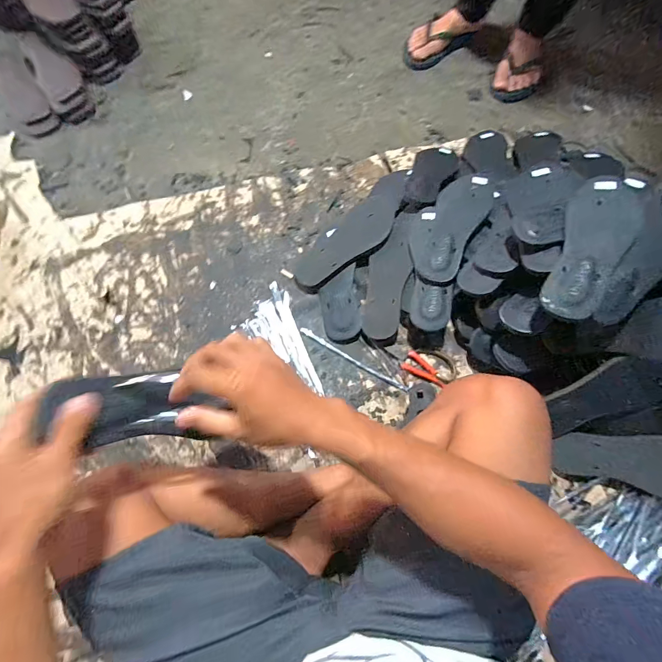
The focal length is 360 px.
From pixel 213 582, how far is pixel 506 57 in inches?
47.61

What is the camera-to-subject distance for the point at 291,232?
0.785 meters

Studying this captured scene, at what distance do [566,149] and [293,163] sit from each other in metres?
0.626

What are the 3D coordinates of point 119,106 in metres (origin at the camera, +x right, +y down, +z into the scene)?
(-0.518, -0.550, 0.884)

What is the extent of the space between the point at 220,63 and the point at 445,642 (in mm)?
1230

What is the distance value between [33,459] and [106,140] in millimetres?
838

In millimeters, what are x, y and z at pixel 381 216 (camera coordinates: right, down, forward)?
(101, -229, 722)

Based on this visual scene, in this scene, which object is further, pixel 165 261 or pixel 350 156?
pixel 350 156

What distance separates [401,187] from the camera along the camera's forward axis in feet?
2.449

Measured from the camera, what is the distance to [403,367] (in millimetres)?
688

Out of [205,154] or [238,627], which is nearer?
[238,627]

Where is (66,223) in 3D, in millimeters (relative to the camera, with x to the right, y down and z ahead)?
(-566, -231, 775)

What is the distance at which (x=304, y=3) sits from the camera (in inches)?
39.89

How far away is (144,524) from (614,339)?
712 mm

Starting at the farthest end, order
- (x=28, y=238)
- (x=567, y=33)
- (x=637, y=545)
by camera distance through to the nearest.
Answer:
(x=567, y=33) > (x=28, y=238) > (x=637, y=545)

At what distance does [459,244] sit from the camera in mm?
658

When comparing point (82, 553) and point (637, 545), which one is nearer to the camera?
point (82, 553)

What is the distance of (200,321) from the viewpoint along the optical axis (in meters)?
0.709

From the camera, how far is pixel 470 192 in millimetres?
680

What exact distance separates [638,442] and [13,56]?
5.297ft

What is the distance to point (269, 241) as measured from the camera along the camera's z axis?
77.4 centimetres

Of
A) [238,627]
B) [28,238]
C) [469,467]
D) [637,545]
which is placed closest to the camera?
[469,467]

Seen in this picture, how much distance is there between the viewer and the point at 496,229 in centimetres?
63.4
